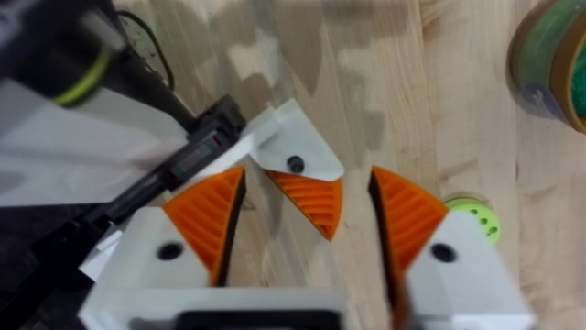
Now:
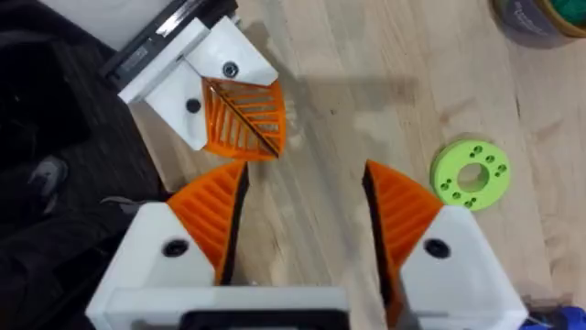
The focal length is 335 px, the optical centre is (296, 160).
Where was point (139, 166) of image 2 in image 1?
hidden
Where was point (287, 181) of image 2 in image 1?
[281, 228]
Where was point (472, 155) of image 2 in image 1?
hidden
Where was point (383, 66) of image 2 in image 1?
[389, 125]
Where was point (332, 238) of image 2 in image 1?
[322, 279]
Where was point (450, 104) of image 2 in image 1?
[451, 164]
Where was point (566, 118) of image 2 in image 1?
[560, 184]
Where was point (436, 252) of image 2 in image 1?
on the gripper
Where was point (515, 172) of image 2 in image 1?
[504, 229]
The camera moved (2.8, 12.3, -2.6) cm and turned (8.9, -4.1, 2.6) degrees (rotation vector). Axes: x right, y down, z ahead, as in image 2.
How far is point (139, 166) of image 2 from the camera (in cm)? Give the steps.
Match in image 1: hidden, so can't triangulate
Depth ~ 132.5 cm
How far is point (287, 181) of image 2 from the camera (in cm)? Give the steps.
Match in image 1: (281, 228)
Lens distortion: small
With the camera's turn undone = (281, 228) rotated by (-8.9, 4.1, -2.6) degrees = (309, 284)
Shift in y = 284 - 181 = 103 px
Pixels from centre = 284 - 160 = 124 px
Depth = (focal length * move down - pixels from centre * move ahead) / shift = (335 * 12.3 - 124 * (-2.6)) / 103 = (4120.5 - (-322.4)) / 103 = 4442.9 / 103 = 43.1 cm
